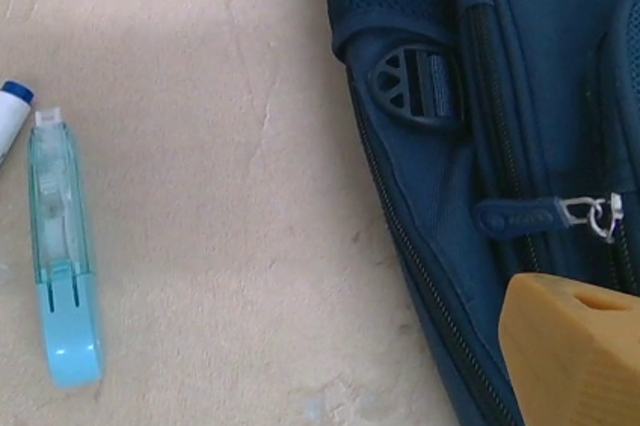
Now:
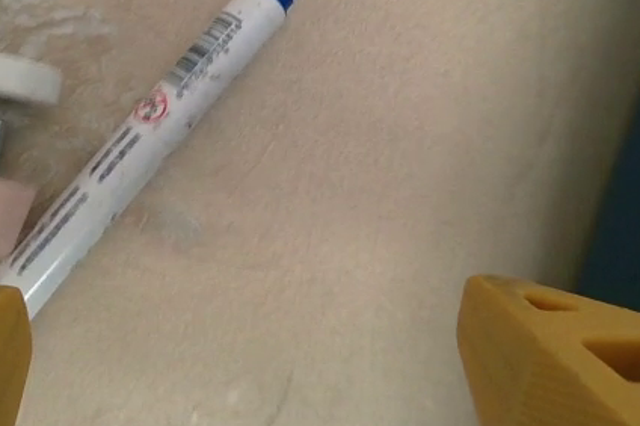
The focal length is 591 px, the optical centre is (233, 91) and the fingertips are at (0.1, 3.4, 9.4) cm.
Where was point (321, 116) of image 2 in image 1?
[82, 163]
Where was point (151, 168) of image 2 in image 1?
out of view
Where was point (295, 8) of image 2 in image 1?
[39, 97]
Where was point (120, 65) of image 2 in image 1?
out of view
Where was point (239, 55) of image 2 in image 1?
out of view
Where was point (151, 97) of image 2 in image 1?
out of view
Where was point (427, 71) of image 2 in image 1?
[156, 105]
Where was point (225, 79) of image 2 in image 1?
out of view
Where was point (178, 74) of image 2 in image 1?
out of view
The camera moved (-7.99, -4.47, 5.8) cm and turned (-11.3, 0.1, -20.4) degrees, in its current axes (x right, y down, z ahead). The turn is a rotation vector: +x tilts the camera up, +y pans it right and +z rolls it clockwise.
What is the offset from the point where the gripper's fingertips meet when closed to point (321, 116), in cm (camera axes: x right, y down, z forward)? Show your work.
In image 1: (82, 163)
Lens distortion: small
Without the rotation = (82, 163) rotated by (11.3, -0.1, 20.4) degrees = (85, -9)
Shift in x = 85 − 321 = -236 px
Pixels from centre = 85 − 233 = -148 px
Depth = (focal length × move right − pixels from centre × move ahead) ÷ shift = (591 × (-7.99) − (-148) × 5.8) ÷ (-236) = (-4722.09 − (-858.4)) ÷ (-236) = -3863.69 ÷ (-236) = 16.4 cm
Right of the camera = (x − centre x) × depth ÷ focal length = (321 − 233) × 16.4 ÷ 591 = 2.4 cm
Down from the camera = (y − centre y) × depth ÷ focal length = (116 − 91) × 16.4 ÷ 591 = 0.7 cm
From the fingertips = (right, down, depth) − fingertips = (2.4, 0.7, 16.4) − (0.1, 3.4, 9.4) = (2.3, -2.7, 7.0) cm
Between the fingers? no
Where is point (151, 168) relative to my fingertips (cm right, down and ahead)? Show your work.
In image 1: out of view, so can't triangulate
Depth ≈ 14.1 cm
Right of the camera = (x − centre x) × depth ÷ focal length = (151 − 233) × 14.1 ÷ 591 = -2.0 cm
Down from the camera = (y − centre y) × depth ÷ focal length = (168 − 91) × 14.1 ÷ 591 = 1.8 cm
From the fingertips = (right, down, depth) − fingertips = (-2.0, 1.8, 14.1) − (0.1, 3.4, 9.4) = (-2.1, -1.6, 4.7) cm
Between the fingers? no
